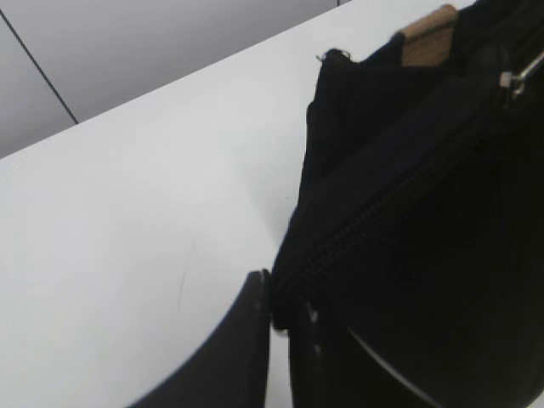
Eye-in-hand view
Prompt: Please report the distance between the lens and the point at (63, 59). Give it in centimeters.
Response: 40.5

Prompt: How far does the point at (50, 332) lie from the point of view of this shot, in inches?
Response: 10.8

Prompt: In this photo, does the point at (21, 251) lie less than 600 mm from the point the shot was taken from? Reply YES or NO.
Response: YES

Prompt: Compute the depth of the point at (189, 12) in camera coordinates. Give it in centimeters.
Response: 43.4

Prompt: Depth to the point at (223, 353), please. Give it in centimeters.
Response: 7.8

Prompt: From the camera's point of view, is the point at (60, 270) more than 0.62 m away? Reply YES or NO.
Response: NO

